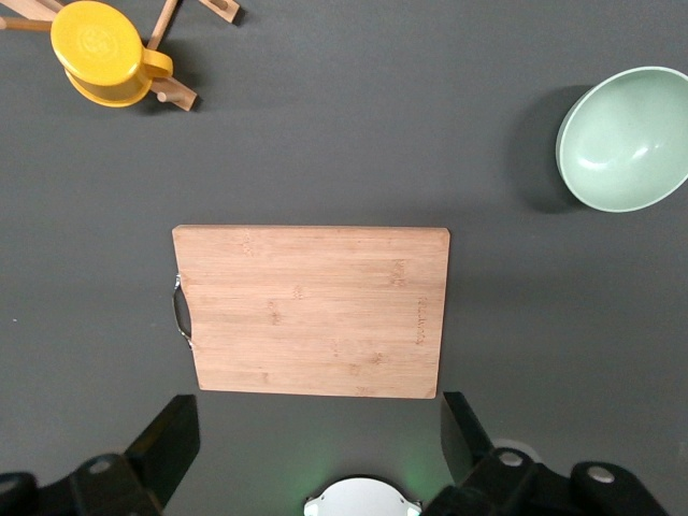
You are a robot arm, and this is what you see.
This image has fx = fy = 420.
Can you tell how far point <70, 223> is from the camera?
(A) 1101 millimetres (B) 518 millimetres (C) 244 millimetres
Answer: B
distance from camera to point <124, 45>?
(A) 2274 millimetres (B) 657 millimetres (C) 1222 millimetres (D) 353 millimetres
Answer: D
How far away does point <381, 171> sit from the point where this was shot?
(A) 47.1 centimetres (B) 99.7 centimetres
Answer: A
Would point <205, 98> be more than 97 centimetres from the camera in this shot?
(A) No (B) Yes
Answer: A
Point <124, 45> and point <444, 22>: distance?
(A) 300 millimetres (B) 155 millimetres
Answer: A
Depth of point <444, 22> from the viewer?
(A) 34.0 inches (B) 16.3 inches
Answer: B
